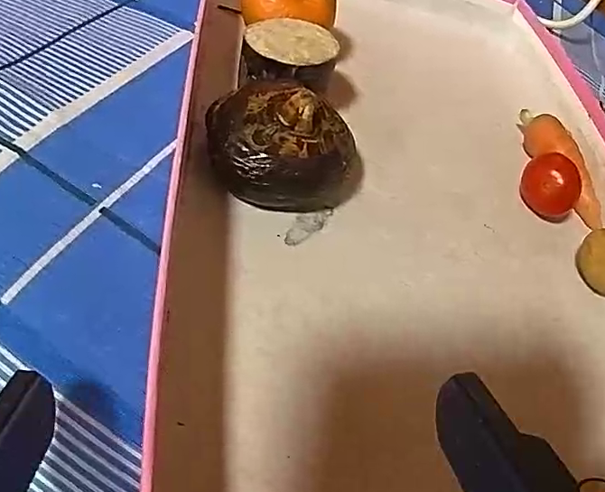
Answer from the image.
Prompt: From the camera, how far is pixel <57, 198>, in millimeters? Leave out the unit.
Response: 157

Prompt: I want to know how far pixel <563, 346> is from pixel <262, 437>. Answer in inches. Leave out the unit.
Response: 4.4

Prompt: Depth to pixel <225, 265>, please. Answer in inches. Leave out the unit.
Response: 6.3

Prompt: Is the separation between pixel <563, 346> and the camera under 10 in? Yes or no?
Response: Yes.

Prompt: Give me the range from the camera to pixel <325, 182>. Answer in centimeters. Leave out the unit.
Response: 17.0

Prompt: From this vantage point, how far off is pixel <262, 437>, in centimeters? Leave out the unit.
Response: 13.1

